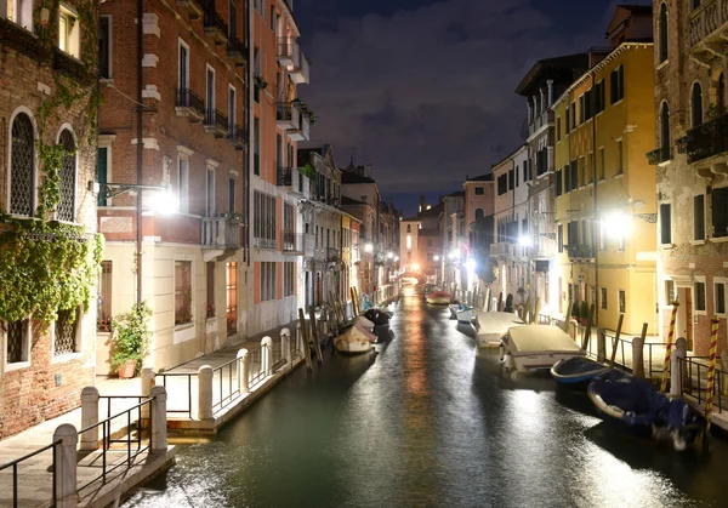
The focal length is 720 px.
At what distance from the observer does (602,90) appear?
105 feet

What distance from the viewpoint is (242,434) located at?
1524 centimetres

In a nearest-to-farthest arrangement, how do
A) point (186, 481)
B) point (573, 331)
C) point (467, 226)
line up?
point (186, 481)
point (573, 331)
point (467, 226)

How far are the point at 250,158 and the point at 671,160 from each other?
16165 mm

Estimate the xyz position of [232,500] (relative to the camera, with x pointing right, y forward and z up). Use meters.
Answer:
(-2.06, 11.21, -3.85)

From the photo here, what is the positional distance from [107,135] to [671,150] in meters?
18.1

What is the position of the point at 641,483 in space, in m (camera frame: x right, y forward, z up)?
(4.67, 12.08, -3.87)

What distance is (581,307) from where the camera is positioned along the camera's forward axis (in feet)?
113

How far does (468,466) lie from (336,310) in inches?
988

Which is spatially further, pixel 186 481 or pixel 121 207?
pixel 121 207

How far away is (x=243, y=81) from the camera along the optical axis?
29.2 meters

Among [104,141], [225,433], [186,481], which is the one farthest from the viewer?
[104,141]

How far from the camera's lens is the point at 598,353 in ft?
78.6

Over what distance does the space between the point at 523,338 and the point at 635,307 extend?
7.84 meters

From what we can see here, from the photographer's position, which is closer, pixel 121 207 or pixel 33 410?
pixel 33 410

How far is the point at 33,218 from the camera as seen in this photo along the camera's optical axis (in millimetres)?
13375

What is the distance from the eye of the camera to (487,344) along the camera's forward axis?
31.1 meters

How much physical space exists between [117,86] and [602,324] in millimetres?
23542

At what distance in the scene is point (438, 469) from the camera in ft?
42.2

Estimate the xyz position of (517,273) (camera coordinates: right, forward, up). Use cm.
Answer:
(1110, 5184, -140)

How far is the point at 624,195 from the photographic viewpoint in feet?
97.6

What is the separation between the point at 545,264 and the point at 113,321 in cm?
2922

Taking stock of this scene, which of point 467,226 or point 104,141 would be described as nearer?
point 104,141
